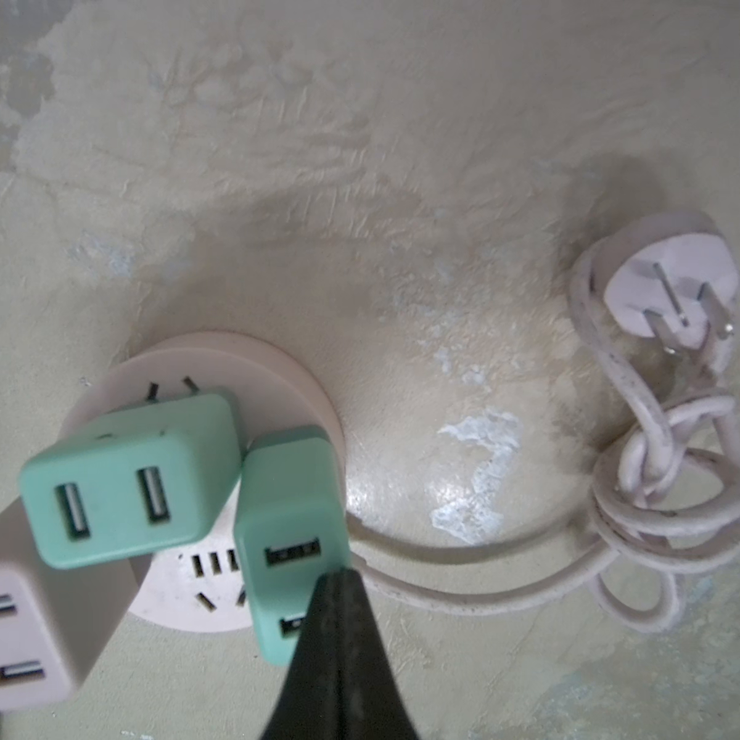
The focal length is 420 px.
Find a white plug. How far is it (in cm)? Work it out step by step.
Position in the image: (662, 273)
Edges: (642, 218), (691, 348)
Size in pixels = sqrt((691 - 642)**2 + (348 - 218)**2) = 139 px
True size ~ 4.3 cm
Distance = focal length * true size / size in pixels = 420 * 4.3 / 139 = 13.0 cm
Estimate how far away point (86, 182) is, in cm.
14.8
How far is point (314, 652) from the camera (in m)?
0.072
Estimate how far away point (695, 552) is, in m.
0.137
